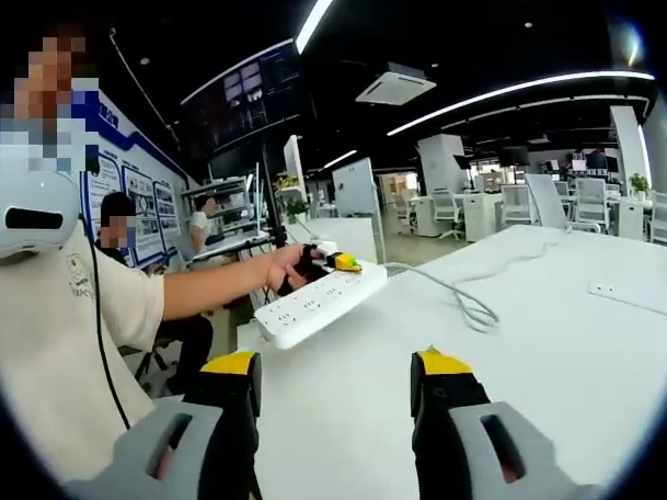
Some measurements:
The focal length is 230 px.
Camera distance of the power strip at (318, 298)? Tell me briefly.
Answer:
The power strip at (318, 298) has a depth from the camera of 0.325m.
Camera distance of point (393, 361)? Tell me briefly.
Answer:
Point (393, 361) has a depth from the camera of 0.274m.
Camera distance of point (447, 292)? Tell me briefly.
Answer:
Point (447, 292) has a depth from the camera of 0.430m.
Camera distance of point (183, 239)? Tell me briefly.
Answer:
Point (183, 239) has a depth from the camera of 3.715m.
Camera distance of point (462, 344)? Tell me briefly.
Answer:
Point (462, 344) has a depth from the camera of 0.265m.
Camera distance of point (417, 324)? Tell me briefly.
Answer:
Point (417, 324) has a depth from the camera of 0.347m.
